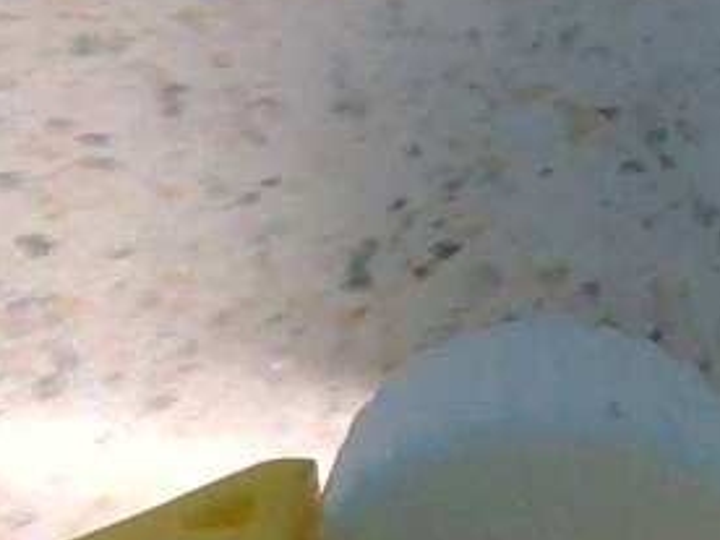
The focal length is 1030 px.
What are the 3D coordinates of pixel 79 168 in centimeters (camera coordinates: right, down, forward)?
(-2.8, -1.1, 11.0)

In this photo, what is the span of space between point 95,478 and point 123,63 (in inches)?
1.90

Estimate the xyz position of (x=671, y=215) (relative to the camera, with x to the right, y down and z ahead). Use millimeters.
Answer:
(30, -5, 97)

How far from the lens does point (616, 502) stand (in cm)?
7.6

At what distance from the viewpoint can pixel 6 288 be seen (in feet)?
0.387

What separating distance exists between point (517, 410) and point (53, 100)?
59mm

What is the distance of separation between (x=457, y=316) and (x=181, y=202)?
0.031 meters

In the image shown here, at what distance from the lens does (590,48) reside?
3.65 inches

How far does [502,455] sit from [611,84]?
38mm

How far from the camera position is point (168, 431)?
0.394 ft

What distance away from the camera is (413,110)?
9.9 cm

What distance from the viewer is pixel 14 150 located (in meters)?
0.111

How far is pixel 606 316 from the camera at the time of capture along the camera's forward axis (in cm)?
10.3

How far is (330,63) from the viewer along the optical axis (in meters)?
0.100

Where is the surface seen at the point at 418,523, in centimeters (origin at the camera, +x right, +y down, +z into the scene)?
(0.5, 1.9, 7.9)

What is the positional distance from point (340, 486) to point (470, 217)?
0.032 m

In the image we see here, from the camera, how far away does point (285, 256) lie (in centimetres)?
10.9
